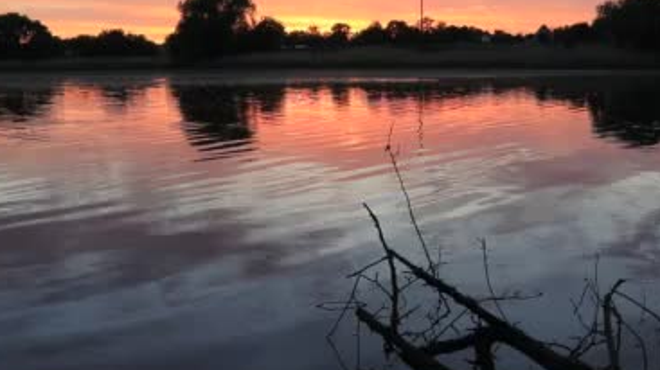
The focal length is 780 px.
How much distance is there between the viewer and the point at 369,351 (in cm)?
728

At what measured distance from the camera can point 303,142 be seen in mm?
23850

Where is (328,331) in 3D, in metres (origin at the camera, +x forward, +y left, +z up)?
(7.76, 0.02, -1.46)

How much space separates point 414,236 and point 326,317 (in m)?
3.64

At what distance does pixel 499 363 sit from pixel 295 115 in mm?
28251

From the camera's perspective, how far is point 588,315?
8096 mm

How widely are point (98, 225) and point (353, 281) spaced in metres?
4.92

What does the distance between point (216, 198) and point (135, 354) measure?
741 cm

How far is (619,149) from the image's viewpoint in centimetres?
2153

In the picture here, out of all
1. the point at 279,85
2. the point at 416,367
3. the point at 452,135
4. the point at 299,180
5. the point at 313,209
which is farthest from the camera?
the point at 279,85

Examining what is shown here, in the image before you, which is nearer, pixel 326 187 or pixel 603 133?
pixel 326 187

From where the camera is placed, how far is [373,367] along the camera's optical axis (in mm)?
6921

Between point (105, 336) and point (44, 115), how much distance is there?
30936 millimetres

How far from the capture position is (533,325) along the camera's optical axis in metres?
7.83

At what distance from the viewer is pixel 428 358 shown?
6479 millimetres

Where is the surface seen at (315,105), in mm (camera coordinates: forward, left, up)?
(42360, 785, 4356)

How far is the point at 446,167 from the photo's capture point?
18.5m

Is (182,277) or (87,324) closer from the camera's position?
(87,324)

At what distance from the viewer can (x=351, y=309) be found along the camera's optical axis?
8.26m

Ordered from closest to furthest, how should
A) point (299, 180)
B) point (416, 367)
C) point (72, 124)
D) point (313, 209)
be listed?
point (416, 367)
point (313, 209)
point (299, 180)
point (72, 124)

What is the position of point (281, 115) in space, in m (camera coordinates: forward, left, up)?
(34.48, 2.15, 3.07)

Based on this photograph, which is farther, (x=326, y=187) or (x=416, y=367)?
(x=326, y=187)

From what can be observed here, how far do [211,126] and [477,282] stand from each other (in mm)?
21159
